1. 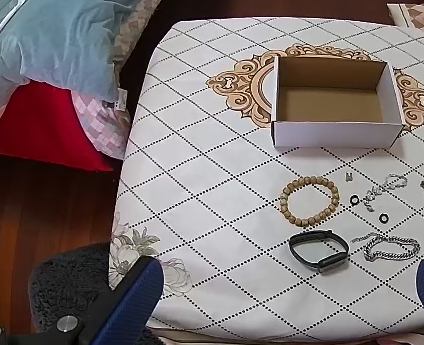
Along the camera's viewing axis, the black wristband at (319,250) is 14.6 inches out.
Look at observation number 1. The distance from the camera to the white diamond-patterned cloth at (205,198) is 17.0 inches.
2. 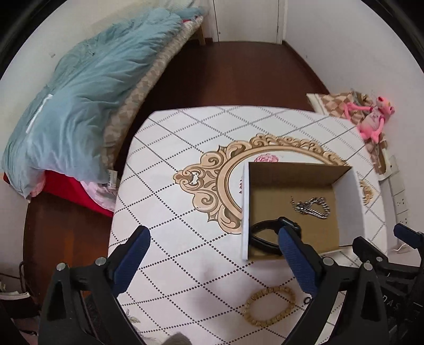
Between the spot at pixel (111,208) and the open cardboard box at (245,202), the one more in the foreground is the open cardboard box at (245,202).
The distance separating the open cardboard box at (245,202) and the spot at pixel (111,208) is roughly 16.4 inches.
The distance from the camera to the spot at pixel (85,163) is 10.7 inches.
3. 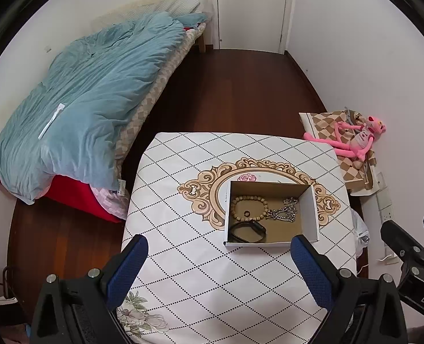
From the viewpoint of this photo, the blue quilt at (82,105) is 15.1 inches away.
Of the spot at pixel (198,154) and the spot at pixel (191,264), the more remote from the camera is the spot at pixel (198,154).
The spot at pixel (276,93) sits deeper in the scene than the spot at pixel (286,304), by 42.3 inches.
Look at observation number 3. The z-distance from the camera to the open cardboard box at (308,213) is 12.6 inches.
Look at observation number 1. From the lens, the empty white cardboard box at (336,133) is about 15.1 inches away.
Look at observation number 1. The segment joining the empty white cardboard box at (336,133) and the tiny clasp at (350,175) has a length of 2.6 inches.
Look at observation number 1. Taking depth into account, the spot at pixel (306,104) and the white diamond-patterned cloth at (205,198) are 8.4 inches apart.
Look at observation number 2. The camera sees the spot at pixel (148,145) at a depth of 12.6 inches.
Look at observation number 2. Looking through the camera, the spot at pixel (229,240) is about 9.0 inches away.
